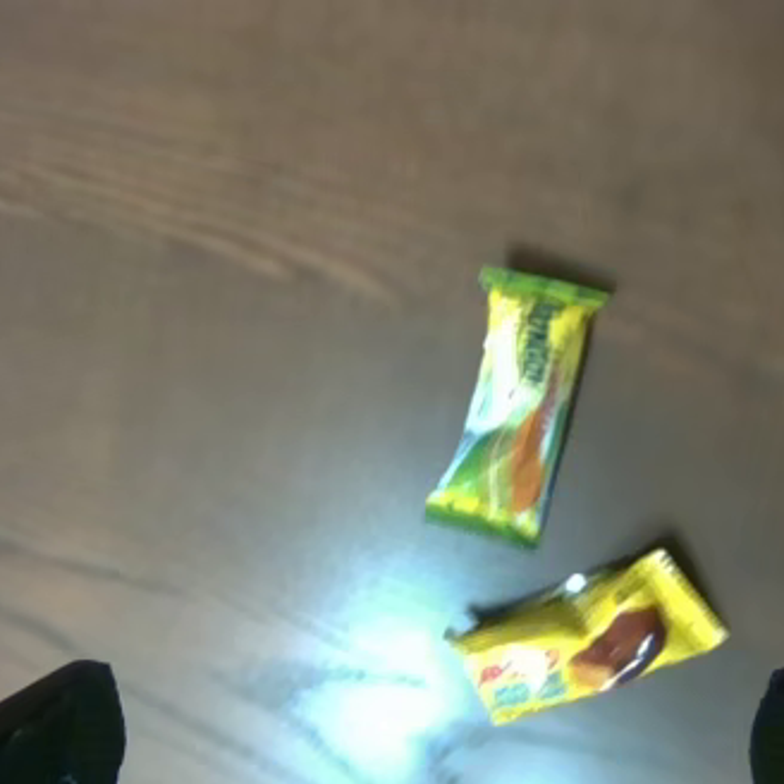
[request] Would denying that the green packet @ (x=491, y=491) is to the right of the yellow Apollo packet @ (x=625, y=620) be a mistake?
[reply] No.
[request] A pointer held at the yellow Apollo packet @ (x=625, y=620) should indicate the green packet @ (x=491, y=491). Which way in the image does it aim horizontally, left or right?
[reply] Left.
